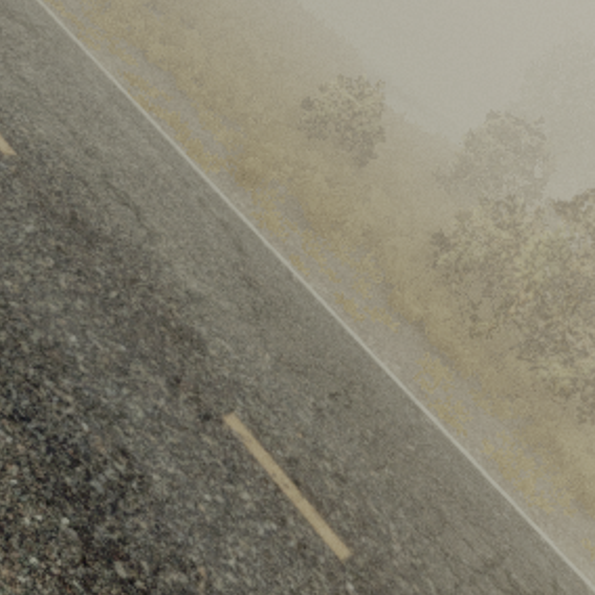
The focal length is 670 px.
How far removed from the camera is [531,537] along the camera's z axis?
8.05 metres

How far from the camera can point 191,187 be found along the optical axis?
34.6ft

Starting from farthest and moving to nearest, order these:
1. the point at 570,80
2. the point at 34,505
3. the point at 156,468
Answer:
the point at 570,80, the point at 156,468, the point at 34,505

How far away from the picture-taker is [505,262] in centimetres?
1321

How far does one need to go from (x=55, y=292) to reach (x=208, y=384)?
1672 millimetres

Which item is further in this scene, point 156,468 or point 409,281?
point 409,281

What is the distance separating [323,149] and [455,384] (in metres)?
7.70

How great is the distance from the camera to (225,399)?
21.9 ft

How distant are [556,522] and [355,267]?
18.7ft

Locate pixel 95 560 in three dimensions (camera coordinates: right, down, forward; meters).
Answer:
(-1.38, 1.82, 4.51)

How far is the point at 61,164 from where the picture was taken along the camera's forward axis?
28.3ft

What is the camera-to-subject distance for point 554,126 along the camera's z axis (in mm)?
32527

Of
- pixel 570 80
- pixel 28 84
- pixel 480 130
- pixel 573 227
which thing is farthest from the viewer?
pixel 570 80

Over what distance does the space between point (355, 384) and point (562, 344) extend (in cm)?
521

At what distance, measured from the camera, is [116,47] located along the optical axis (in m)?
14.4

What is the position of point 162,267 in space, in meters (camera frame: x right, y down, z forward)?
(-1.55, -0.30, 8.04)

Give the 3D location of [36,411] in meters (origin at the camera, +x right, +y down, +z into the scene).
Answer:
(-2.01, 0.92, 5.29)

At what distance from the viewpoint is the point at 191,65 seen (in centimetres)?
1603

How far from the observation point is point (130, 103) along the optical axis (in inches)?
469

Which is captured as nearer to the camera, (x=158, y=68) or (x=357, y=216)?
(x=357, y=216)

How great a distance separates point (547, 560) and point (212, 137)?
31.8 ft

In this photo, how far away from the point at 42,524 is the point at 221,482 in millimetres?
1591

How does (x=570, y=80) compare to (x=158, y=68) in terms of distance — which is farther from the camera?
(x=570, y=80)
